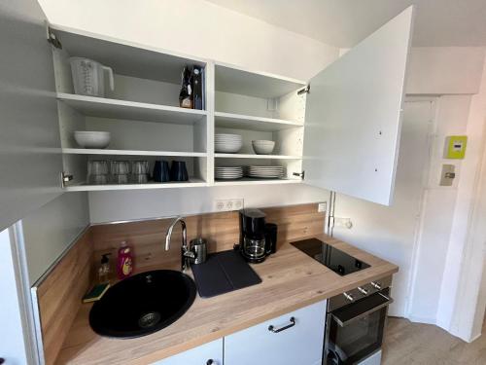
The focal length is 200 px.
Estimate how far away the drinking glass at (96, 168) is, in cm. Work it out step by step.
Edge pixels: (87, 167), (108, 167)
True size ≈ 8.9 cm
Apparent size = 108 − 87 = 21 px
Distance = focal length × true size / apparent size = 200 × 8.9 / 21 = 84.8 cm
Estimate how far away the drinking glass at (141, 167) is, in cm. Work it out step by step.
Edge pixels: (131, 167), (149, 167)
True size ≈ 8.3 cm
Apparent size = 149 − 131 = 18 px
Distance = focal length × true size / apparent size = 200 × 8.3 / 18 = 92.2 cm
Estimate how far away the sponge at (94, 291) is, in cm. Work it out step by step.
Edge pixels: (82, 301), (110, 284)
True size ≈ 14.7 cm
Apparent size = √((110 − 82)² + (301 − 284)²) = 33 px
Distance = focal length × true size / apparent size = 200 × 14.7 / 33 = 89.1 cm
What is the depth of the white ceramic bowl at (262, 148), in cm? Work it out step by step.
Edge pixels: (252, 146), (275, 146)
True size ≈ 14.0 cm
Apparent size = 275 − 252 = 23 px
Distance = focal length × true size / apparent size = 200 × 14.0 / 23 = 121.7 cm
